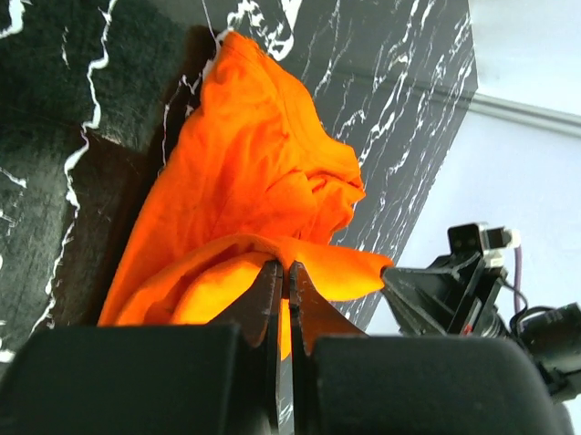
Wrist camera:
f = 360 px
<question>Range to the point at (191, 25), in inches? Number only.</question>
<answer>6.5</answer>
<question>Which sits in front relative to the camera, the point at (107, 397) or the point at (547, 367)?</question>
<answer>point at (107, 397)</answer>
<question>does the point at (514, 181) sit further than 41 inches away from the lens
Write 1 for yes and 0 for no.</question>
<answer>0</answer>
<question>Please tell me whether the point at (292, 97) or the point at (542, 326) is farther from the camera.</question>
<answer>point at (542, 326)</answer>
<question>Tell me how far into the scene the point at (108, 120) sits, measured from the camera. Use inches. Number only.</question>
<answer>6.0</answer>
<question>Distance, the point at (547, 367) to the point at (514, 181), in inches? Number only.</question>
<answer>17.8</answer>
